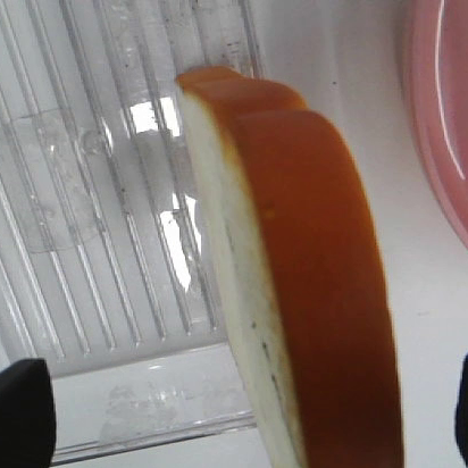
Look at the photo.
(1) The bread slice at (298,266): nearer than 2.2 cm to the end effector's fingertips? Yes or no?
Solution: no
